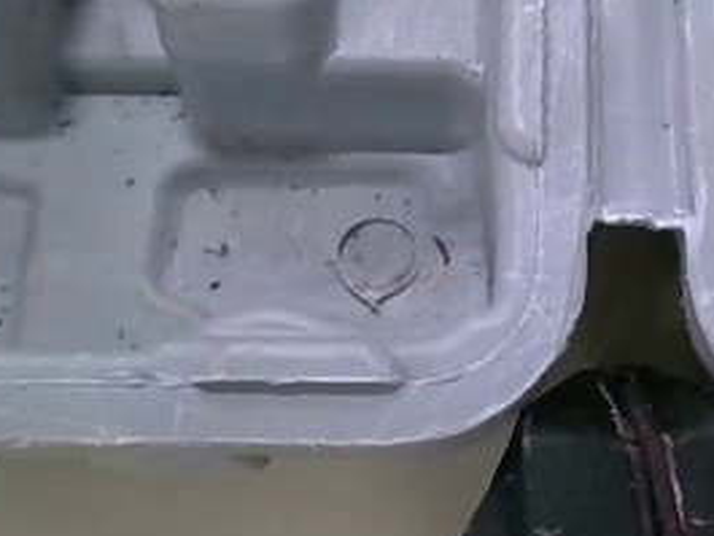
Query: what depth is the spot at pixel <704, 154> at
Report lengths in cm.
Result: Around 8.5 cm
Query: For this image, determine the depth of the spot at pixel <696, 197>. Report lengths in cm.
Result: Around 8.4 cm
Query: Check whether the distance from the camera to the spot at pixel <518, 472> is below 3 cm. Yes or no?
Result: No
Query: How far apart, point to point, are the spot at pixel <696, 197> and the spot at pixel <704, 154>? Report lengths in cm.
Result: Around 0.4 cm
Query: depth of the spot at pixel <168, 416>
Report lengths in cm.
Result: Around 8.5 cm
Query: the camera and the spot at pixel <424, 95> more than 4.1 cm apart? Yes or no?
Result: Yes
